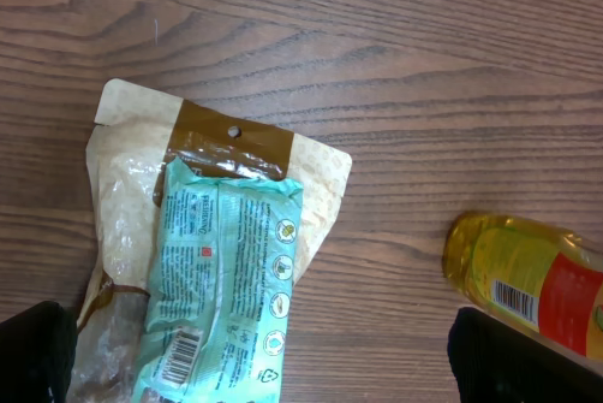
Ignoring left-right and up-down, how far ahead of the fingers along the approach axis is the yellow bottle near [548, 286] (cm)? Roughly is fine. 9 centimetres
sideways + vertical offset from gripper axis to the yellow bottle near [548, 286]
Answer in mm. right by 159 millimetres / down by 68 millimetres
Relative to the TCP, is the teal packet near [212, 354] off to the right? no
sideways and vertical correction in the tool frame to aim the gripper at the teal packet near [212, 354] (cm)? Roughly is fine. left by 2 centimetres / down by 9 centimetres
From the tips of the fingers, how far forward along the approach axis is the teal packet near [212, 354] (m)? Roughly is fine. 0.07 metres
